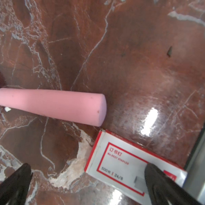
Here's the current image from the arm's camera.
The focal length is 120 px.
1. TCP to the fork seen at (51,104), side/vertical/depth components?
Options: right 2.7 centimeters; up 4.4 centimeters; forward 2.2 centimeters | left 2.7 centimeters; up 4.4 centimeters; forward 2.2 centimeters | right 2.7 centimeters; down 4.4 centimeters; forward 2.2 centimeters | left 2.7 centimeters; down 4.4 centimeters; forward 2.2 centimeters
left 2.7 centimeters; up 4.4 centimeters; forward 2.2 centimeters
